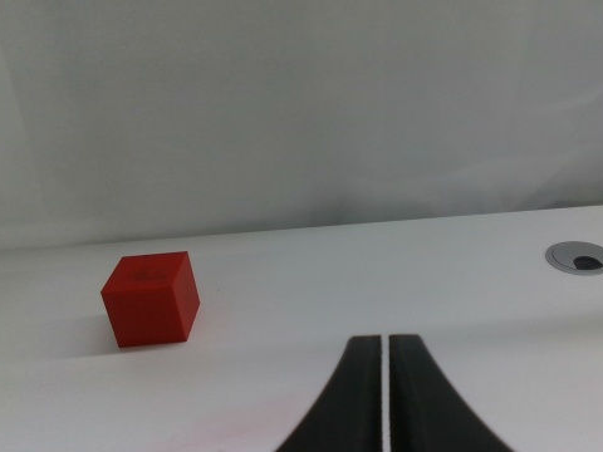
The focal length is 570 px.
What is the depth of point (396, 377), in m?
0.10
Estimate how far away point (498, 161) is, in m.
0.60
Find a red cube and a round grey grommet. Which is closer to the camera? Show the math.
Red cube: at (151, 299), depth ≈ 40.8 cm
Round grey grommet: at (582, 259), depth ≈ 49.6 cm
Compare the depths: 40.8 < 49.6
Closer to the camera: red cube
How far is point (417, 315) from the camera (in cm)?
43.7
